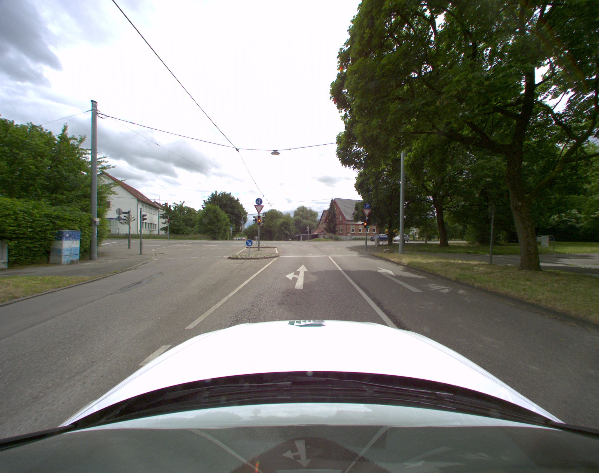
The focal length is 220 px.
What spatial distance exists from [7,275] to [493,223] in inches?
743

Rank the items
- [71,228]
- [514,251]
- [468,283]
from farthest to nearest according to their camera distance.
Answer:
[514,251], [71,228], [468,283]

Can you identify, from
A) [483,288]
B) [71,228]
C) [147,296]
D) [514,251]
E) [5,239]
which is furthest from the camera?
[514,251]

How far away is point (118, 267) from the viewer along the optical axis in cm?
1027

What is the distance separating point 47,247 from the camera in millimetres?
10397

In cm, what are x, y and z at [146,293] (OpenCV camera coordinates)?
(-411, 151, 588)

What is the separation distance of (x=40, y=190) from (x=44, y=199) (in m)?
1.24

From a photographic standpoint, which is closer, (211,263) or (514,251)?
(211,263)

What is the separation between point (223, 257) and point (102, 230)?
809cm

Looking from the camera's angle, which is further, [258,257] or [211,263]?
[258,257]

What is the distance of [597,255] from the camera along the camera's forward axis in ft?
46.7

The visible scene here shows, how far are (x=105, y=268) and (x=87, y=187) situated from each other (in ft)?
28.6

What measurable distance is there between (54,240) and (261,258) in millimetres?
9708

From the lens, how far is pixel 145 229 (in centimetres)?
4527

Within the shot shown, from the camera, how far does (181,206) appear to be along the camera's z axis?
46786 millimetres

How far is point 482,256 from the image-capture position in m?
14.2

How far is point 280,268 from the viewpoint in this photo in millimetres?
9956

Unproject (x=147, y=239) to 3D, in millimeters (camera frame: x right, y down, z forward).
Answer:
(-24617, 614, 35411)

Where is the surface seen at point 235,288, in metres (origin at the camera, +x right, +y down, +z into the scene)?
(-1.91, 1.46, 6.23)

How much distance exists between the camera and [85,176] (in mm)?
12636

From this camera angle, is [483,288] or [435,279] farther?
[435,279]

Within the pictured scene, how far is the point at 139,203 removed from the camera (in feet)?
135

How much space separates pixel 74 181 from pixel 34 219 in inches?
145
